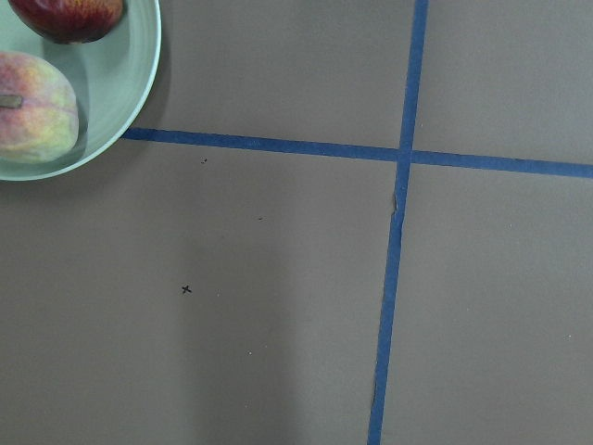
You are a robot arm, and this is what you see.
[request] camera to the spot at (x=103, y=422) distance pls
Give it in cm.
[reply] Approx. 39.7cm
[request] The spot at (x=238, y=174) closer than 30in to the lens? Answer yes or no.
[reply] Yes
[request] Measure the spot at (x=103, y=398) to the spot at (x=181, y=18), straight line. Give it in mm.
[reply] Approx. 351mm
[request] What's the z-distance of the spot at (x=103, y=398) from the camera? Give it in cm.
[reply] Approx. 39.5cm
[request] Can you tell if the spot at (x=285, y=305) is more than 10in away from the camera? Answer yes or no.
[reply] Yes
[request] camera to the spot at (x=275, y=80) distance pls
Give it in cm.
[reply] Approx. 36.8cm
